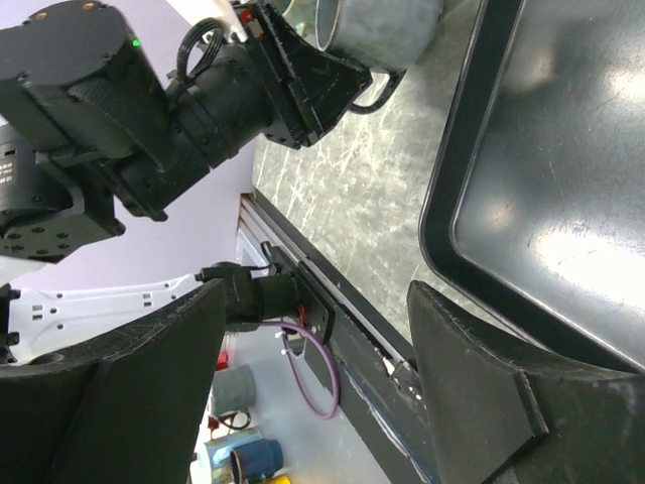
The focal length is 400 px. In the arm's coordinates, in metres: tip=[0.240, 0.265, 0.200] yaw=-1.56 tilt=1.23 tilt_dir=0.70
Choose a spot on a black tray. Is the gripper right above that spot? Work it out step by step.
Black tray: pixel (534, 221)
Spot straight below the gripper: (593, 262)
Offset right in the picture ≈ -0.039 m
Offset up in the picture ≈ 0.024 m
Picture right, in the arm's axes = (cos(yaw), sin(yaw)) = (cos(-1.56), sin(-1.56)) = (0.011, -1.000)
Picture up, in the arm's axes = (-sin(yaw), cos(yaw)) = (1.000, 0.011)
Move = offset right × picture right + offset up × picture up = -0.039 × (0.011, -1.000) + 0.024 × (1.000, 0.011) = (0.024, 0.039) m
Target = tip + move = (0.240, 0.265) + (0.024, 0.039) = (0.264, 0.304) m
Length of the move = √(0.024² + 0.039²) = 0.046 m
Lined up (within 0.02 m)? 0.046 ≥ 0.02, so no
